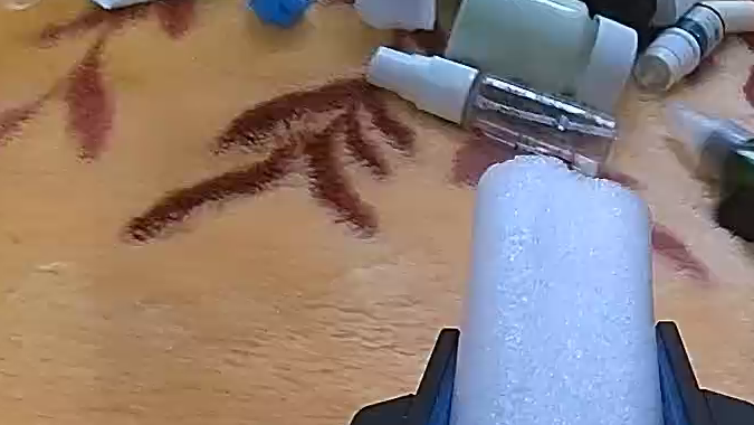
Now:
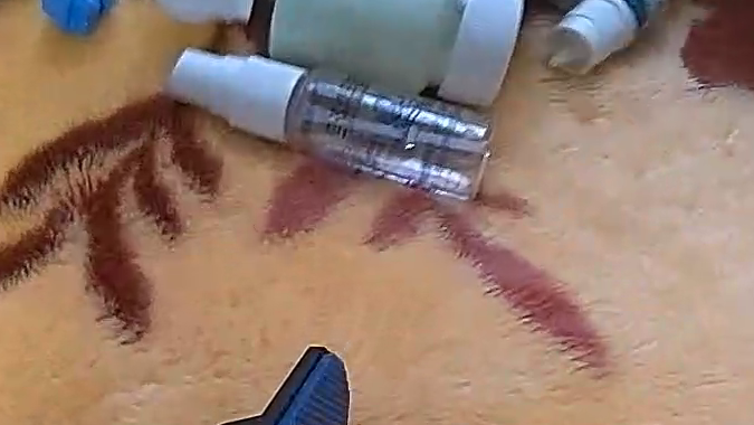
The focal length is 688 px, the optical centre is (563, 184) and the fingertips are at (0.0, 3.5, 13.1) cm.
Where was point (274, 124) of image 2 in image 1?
[454, 108]
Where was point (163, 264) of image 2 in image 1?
[377, 193]
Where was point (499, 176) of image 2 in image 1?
[614, 160]
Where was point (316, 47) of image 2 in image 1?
[485, 54]
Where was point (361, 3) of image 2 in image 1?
[524, 25]
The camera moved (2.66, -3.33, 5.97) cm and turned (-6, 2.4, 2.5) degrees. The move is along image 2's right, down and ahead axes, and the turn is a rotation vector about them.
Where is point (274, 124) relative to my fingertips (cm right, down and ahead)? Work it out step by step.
Same point in image 1: (454, 108)
Lens distortion: too large to triangulate
Depth ≈ 16.7 cm
Right of the camera ≈ -7.5 cm
Down from the camera ≈ -1.5 cm
Offset = (right, down, depth) − fingertips = (-7.5, -1.5, 16.7) − (0.0, 3.5, 13.1) = (-7.5, -5.0, 3.6) cm
Between the fingers? no
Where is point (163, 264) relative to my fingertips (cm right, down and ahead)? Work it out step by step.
Same point in image 1: (377, 193)
Lens distortion: too large to triangulate
Depth ≈ 13.4 cm
Right of the camera ≈ -8.9 cm
Down from the camera ≈ 1.8 cm
Offset = (right, down, depth) − fingertips = (-8.9, 1.8, 13.4) − (0.0, 3.5, 13.1) = (-8.9, -1.7, 0.3) cm
Between the fingers? no
